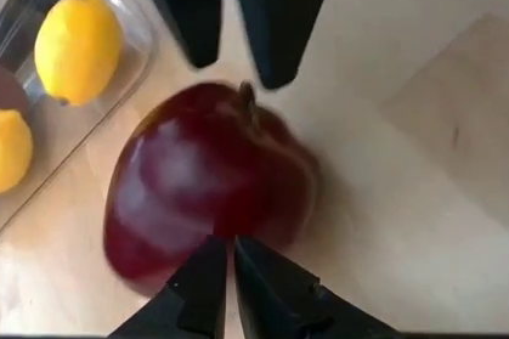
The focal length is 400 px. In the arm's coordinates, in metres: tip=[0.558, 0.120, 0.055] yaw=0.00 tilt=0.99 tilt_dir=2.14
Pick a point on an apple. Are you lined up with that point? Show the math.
Apple: at (209, 187)
Where the gripper would land, going straight down: (318, 281)
Error right in the picture ≈ -0.004 m
Error up in the picture ≈ 0.019 m
Picture right, in the arm's axes = (cos(yaw), sin(yaw)) = (cos(0.00), sin(0.00)) = (1.000, 0.000)
Picture up, in the arm's axes = (-sin(yaw), cos(yaw)) = (0.000, 1.000)
Move = error right · picture right + error up · picture up = -0.004 · (1.000, 0.000) + 0.019 · (0.000, 1.000) = (-0.004, 0.019) m
Goal = tip + move = (0.558, 0.120) + (-0.004, 0.019) = (0.554, 0.139) m
Length of the move = √((-0.004)² + 0.019²) = 0.019 m
Lined up (within 0.02 m)? 0.019 < 0.02, so yes
